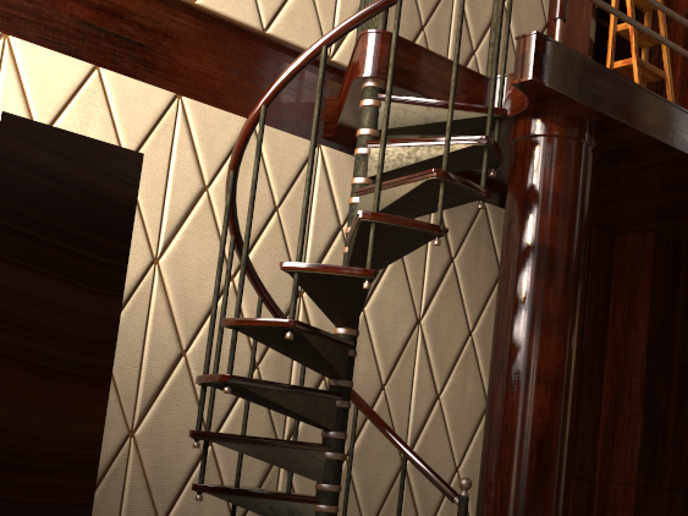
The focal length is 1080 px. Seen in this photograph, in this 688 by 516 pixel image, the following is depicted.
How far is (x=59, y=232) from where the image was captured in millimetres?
2261

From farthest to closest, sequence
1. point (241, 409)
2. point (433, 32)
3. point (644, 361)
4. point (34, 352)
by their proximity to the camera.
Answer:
point (644, 361) > point (433, 32) > point (241, 409) > point (34, 352)

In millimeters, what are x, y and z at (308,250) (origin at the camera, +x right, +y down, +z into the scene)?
(-132, -28, 4154)

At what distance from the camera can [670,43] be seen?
13.1 ft

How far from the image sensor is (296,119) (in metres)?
4.29

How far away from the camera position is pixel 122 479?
3616mm

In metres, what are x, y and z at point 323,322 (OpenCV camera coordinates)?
(-0.08, 0.25, 4.16)

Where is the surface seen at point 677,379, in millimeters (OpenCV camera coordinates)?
(1626, 591, 5143)

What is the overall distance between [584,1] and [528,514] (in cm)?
255

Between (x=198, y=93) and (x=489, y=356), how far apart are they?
168 cm

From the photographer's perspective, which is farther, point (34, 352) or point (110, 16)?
point (110, 16)

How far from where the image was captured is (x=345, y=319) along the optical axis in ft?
11.3

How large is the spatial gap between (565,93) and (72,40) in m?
1.64

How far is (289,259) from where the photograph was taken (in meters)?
4.09

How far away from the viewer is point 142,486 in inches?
144

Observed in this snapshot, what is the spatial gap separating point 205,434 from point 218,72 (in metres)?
1.42

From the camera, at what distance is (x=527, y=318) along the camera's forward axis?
11.9ft

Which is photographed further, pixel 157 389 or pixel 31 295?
pixel 157 389

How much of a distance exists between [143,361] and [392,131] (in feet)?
3.73

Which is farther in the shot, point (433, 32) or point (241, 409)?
point (433, 32)

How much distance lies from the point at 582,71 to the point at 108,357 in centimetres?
201

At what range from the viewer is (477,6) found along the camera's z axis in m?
4.82

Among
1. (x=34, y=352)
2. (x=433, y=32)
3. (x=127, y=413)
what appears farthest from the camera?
(x=433, y=32)
